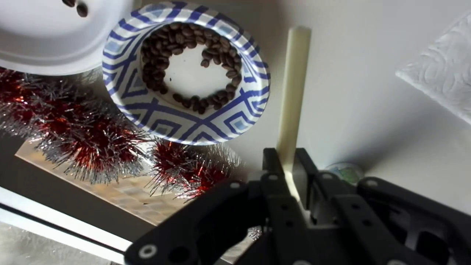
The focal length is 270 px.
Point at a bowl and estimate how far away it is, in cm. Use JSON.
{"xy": [156, 113], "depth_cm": 28.7}
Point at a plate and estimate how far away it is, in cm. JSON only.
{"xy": [53, 41], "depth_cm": 24.4}
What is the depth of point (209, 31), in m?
0.230
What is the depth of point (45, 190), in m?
0.383
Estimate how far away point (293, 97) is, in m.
0.144
